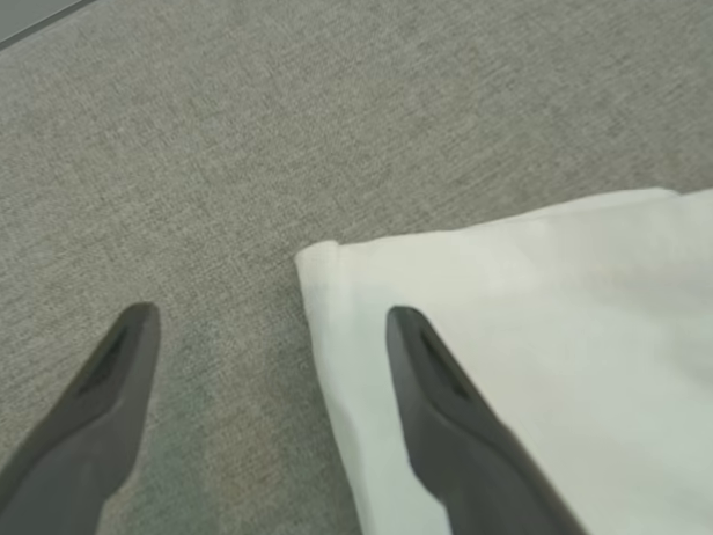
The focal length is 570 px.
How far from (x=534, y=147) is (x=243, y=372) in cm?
9.8

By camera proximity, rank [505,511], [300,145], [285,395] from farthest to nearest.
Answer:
[300,145] → [285,395] → [505,511]

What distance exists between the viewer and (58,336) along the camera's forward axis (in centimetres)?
12.9

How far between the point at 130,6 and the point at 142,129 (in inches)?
1.83

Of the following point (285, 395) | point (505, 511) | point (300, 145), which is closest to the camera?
point (505, 511)

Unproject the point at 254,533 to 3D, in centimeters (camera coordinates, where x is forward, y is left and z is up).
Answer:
(12.3, 2.3, -6.1)

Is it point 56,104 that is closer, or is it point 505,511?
point 505,511

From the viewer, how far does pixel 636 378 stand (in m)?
0.143

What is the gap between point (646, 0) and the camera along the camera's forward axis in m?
0.184

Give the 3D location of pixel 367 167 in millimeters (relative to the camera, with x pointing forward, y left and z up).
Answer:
(155, -2, 27)

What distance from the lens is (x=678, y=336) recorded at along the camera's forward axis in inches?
5.76

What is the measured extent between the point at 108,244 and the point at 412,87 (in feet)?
0.310

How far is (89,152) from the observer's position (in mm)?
148

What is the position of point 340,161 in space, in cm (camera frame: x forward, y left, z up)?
(15.4, 0.5, 2.8)

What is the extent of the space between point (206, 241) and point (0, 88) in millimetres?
82

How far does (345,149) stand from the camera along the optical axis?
15.6 cm

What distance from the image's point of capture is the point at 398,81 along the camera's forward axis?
0.165 metres

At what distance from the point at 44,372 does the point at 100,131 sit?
0.069 m

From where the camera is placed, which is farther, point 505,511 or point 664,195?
point 664,195

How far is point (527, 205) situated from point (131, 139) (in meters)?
0.108

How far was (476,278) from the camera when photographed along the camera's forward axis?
0.485ft

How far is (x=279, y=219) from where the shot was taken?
147 mm

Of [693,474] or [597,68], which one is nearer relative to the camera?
[693,474]
